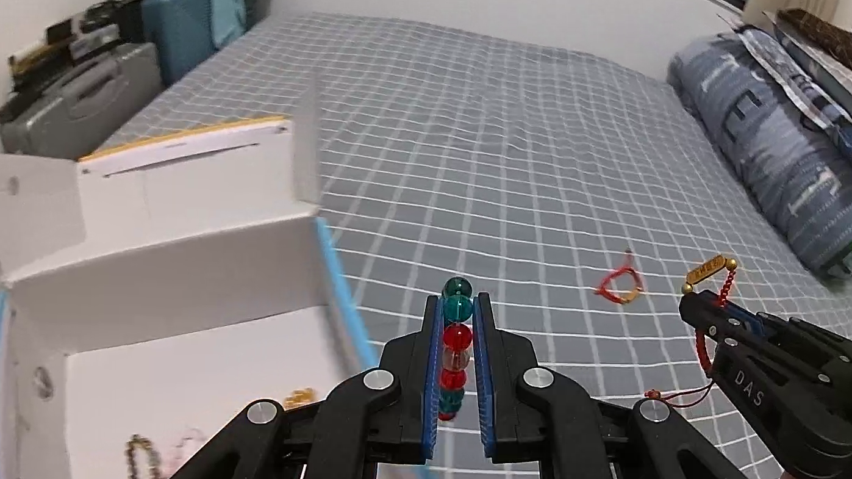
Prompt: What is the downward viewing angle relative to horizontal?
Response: 43 deg

